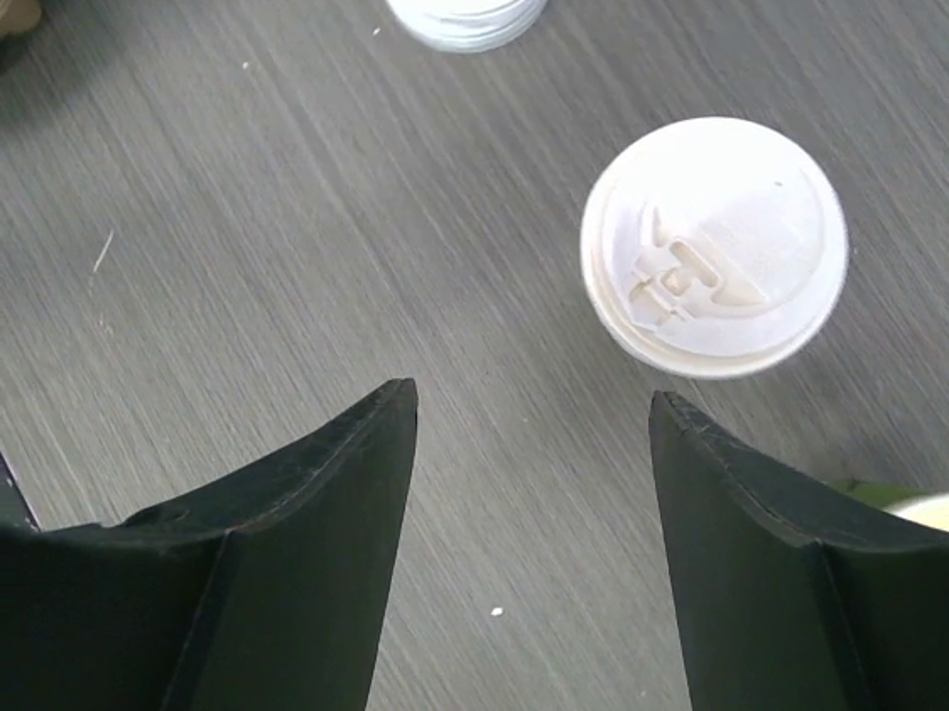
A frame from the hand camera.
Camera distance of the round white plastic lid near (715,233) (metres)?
About 0.217 metres
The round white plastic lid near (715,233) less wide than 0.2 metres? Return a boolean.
True
